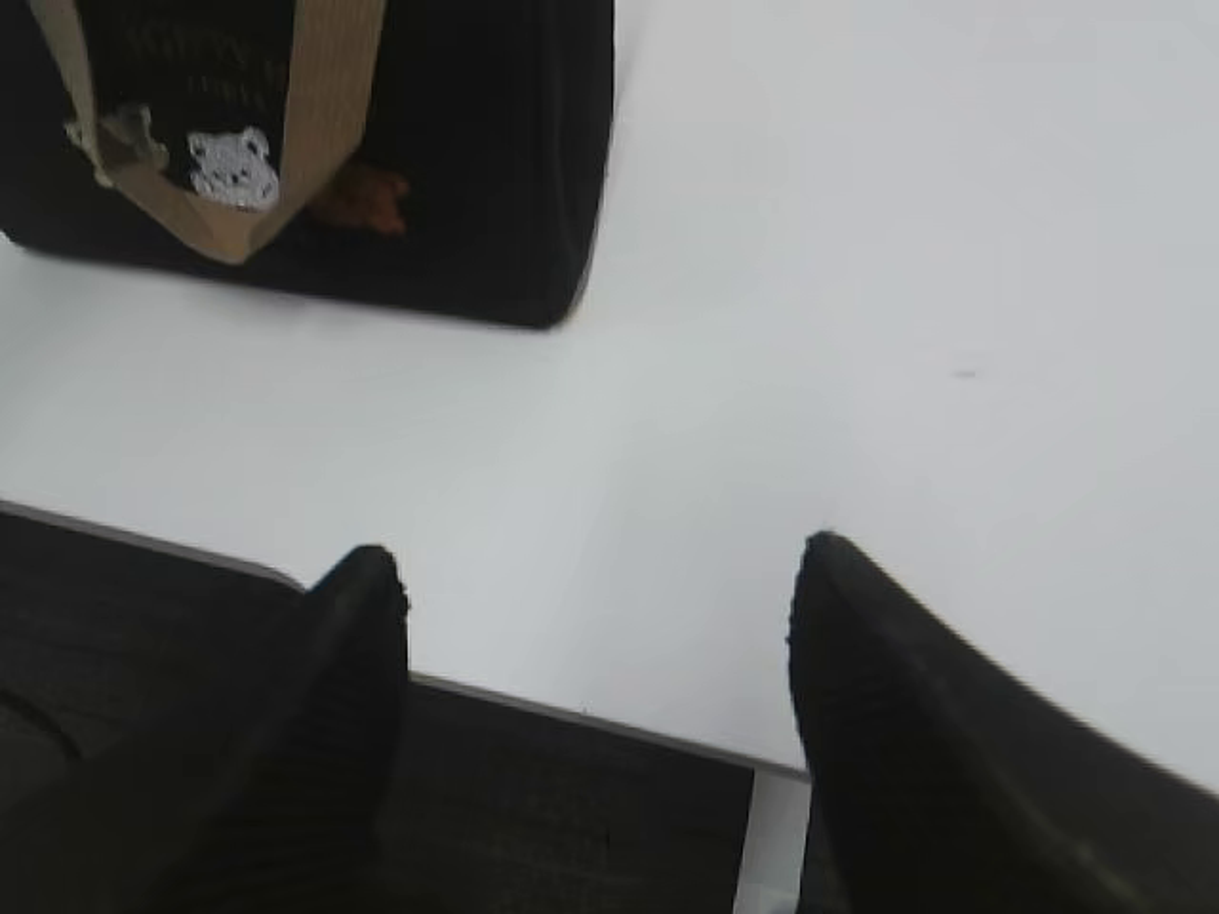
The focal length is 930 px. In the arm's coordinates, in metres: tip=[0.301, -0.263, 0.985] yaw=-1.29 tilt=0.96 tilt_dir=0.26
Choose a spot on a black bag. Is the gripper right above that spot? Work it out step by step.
Black bag: at (479, 170)
Spot straight below the gripper: (571, 835)
Gap right in the picture: about -0.036 m
Gap up in the picture: about 0.209 m
Picture right, in the arm's axes = (cos(yaw), sin(yaw)) = (cos(-1.29), sin(-1.29)) = (0.277, -0.961)
Picture up, in the arm's axes = (-sin(yaw), cos(yaw)) = (0.961, 0.277)
Move = gap right * picture right + gap up * picture up = -0.036 * (0.277, -0.961) + 0.209 * (0.961, 0.277) = (0.191, 0.092) m
Goal = tip + move = (0.301, -0.263) + (0.191, 0.092) = (0.492, -0.171) m
Distance to move = sqrt(0.191^2 + 0.092^2) = 0.212 m
Lined up (within 0.02 m)? 0.212 >= 0.02, so no
